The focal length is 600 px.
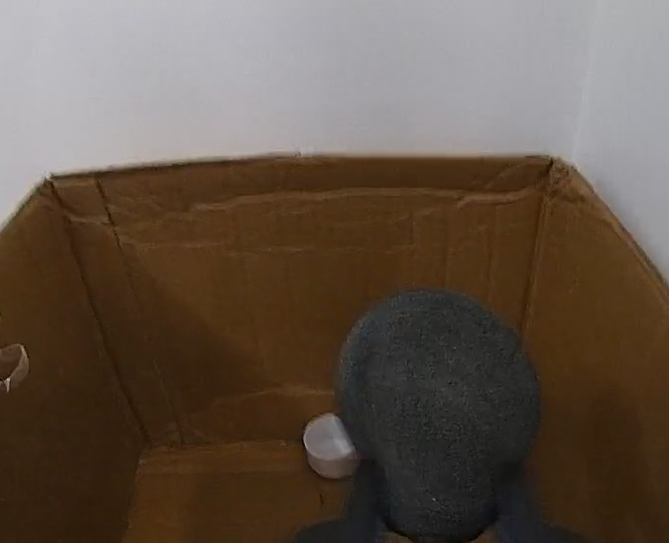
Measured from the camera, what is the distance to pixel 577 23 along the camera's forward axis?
0.872 feet

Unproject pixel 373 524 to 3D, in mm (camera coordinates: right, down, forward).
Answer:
(6, 43, 96)

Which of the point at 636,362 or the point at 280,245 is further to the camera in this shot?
the point at 280,245

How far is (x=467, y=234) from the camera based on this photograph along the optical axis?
31.5 centimetres

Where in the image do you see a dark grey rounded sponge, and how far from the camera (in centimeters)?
[439, 428], 10.8 centimeters

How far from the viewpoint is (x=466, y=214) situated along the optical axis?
308 mm

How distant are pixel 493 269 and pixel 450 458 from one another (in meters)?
0.23

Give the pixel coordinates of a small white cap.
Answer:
[330, 445]

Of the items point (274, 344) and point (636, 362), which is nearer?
point (636, 362)

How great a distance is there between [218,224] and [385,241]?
9.0 centimetres

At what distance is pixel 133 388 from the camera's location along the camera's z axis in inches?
15.09

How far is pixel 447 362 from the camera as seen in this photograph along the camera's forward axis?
0.11 meters

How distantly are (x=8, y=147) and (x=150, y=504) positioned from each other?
24.4 centimetres

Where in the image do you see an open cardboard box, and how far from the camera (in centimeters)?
(286, 165), 29.8 centimeters

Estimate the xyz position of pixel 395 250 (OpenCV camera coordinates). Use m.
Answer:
(0.033, -0.011, 0.323)

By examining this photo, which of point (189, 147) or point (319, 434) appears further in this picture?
point (319, 434)

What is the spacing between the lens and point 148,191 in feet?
1.00

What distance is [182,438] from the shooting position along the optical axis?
0.41 meters

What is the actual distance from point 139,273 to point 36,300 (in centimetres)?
6.8

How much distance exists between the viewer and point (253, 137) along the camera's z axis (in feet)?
1.04
